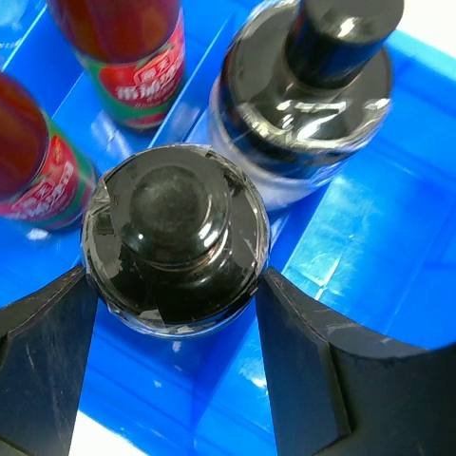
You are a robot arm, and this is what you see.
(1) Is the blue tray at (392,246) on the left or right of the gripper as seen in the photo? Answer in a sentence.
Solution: For alignment with the blue tray, the direction of travel is right.
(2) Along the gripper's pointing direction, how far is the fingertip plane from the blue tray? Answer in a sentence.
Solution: Along where the gripper points, the separation between its tips and the blue tray is 0.053 metres.
